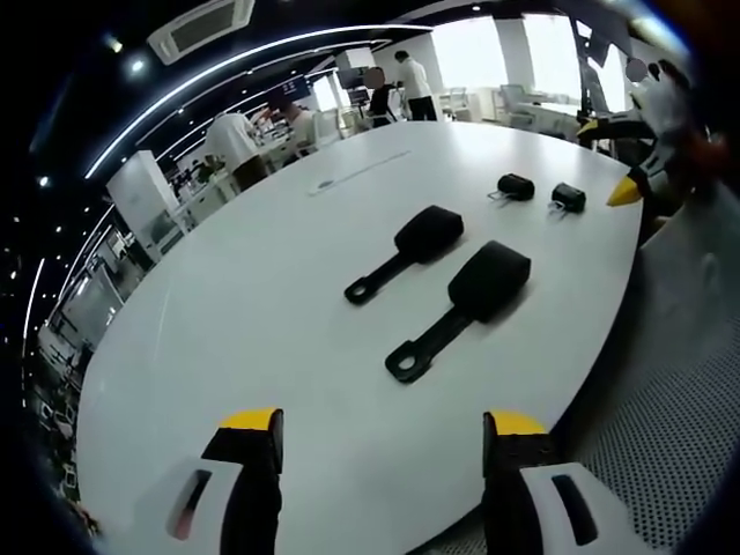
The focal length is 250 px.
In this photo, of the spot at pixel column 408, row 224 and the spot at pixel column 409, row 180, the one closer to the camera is the spot at pixel column 408, row 224.
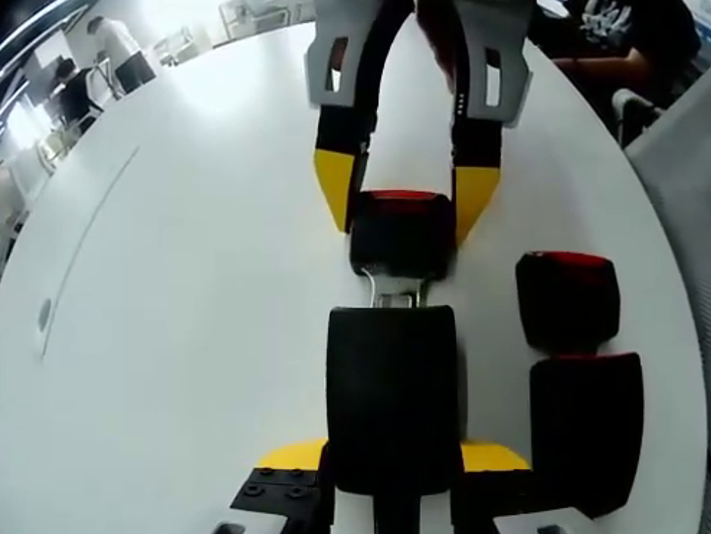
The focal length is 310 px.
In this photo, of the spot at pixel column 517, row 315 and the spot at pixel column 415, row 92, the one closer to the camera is the spot at pixel column 517, row 315.
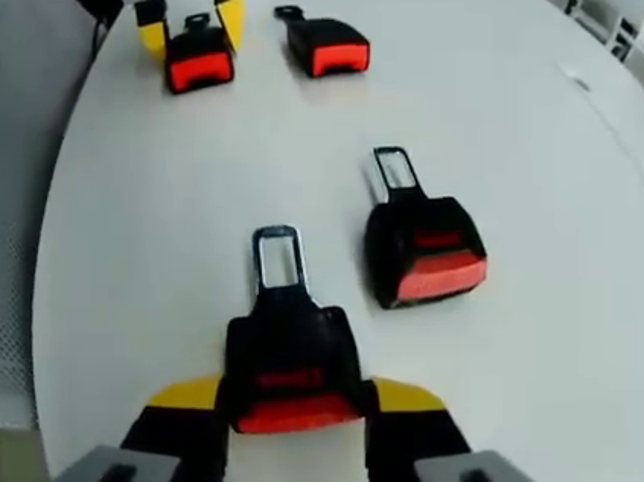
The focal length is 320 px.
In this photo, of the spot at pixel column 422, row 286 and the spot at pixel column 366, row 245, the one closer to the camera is the spot at pixel column 422, row 286.
